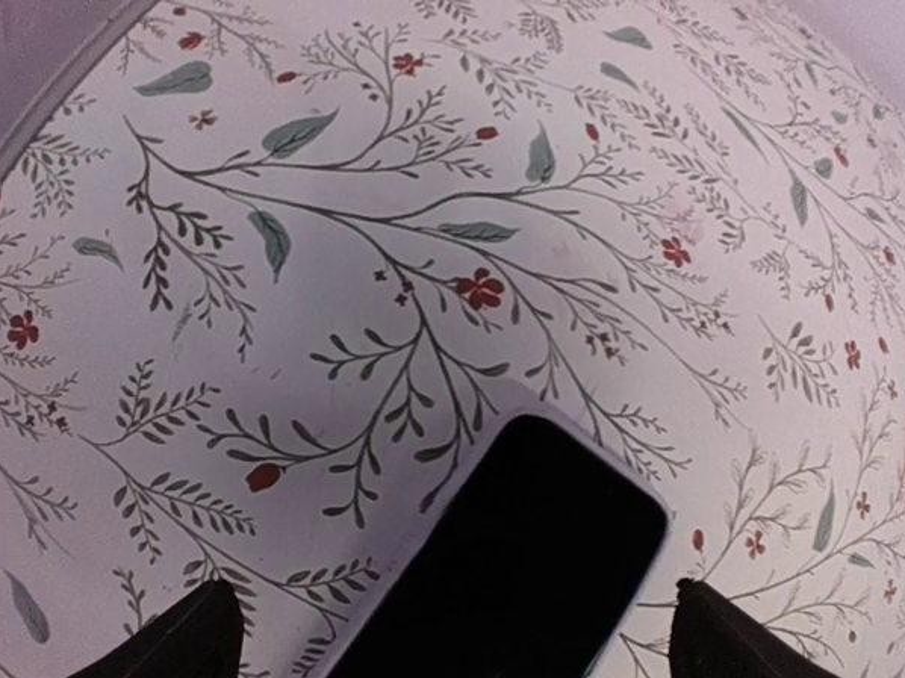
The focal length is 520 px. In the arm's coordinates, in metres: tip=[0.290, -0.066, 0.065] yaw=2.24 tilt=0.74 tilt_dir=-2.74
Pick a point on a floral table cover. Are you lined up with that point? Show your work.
Floral table cover: pixel (310, 238)
Where the gripper would land if lowered straight down: (416, 580)
Error right in the image ≈ -0.036 m
Error up in the image ≈ 0.108 m
Image right, in the arm's axes = (cos(yaw), sin(yaw)) = (cos(2.24), sin(2.24)) = (-0.620, 0.784)
Image up, in the arm's axes = (-sin(yaw), cos(yaw)) = (-0.784, -0.620)
Move = error right · image right + error up · image up = -0.036 · (-0.620, 0.784) + 0.108 · (-0.784, -0.620) = (-0.062, -0.095) m
New position = tip + move = (0.290, -0.066) + (-0.062, -0.095) = (0.228, -0.161) m
Distance to move = √((-0.062)² + (-0.095)²) = 0.113 m
Lined up (within 0.02 m)? 0.113 ≥ 0.02, so no
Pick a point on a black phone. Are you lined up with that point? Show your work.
Black phone: pixel (489, 631)
Where the gripper would land if lowered straight down: (416, 580)
Error right in the image ≈ 0.021 m
Error up in the image ≈ -0.017 m
Image right, in the arm's axes = (cos(yaw), sin(yaw)) = (cos(2.24), sin(2.24)) = (-0.620, 0.784)
Image up, in the arm's axes = (-sin(yaw), cos(yaw)) = (-0.784, -0.620)
Move = error right · image right + error up · image up = 0.021 · (-0.620, 0.784) + (-0.017) · (-0.784, -0.620) = (0.000, 0.027) m
New position = tip + move = (0.290, -0.066) + (0.000, 0.027) = (0.290, -0.039) m
Distance to move = √(0.000² + 0.027²) = 0.027 m
Lined up (within 0.02 m)? 0.027 ≥ 0.02, so no
